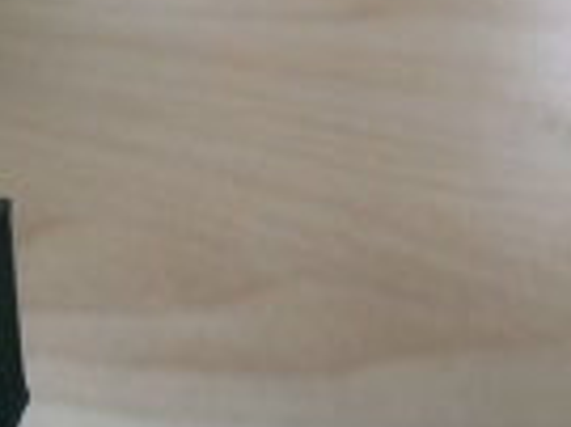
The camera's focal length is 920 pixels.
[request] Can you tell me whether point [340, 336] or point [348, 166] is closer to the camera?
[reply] Point [340, 336]
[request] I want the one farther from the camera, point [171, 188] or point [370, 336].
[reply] Point [171, 188]
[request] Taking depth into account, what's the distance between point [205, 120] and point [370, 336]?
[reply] About 7.6 centimeters
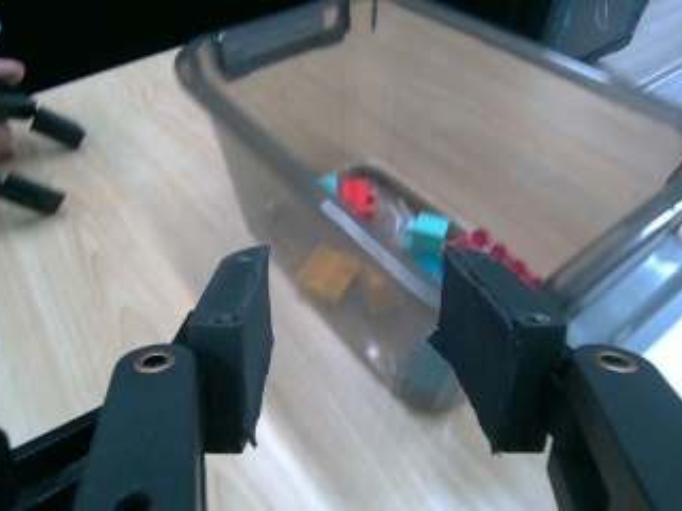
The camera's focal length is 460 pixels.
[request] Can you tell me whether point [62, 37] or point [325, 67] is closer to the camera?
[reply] Point [325, 67]
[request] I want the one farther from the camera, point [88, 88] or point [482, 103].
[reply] Point [88, 88]
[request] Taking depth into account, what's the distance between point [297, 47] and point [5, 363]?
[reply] About 26.6 centimeters
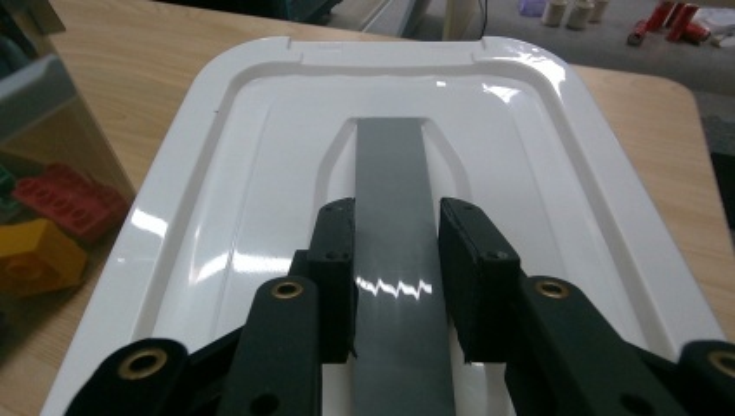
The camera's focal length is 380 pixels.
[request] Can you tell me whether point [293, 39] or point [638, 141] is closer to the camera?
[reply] Point [638, 141]
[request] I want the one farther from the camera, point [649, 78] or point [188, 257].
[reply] Point [649, 78]
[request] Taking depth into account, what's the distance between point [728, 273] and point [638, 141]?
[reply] About 10.1 centimeters
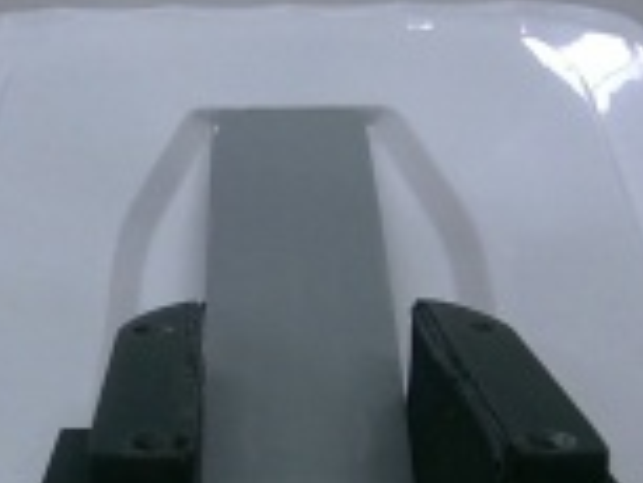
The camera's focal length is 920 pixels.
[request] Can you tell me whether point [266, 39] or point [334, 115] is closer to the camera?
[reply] Point [334, 115]
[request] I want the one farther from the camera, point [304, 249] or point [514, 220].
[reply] Point [514, 220]
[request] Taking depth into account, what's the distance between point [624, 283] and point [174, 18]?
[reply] About 9.8 centimeters
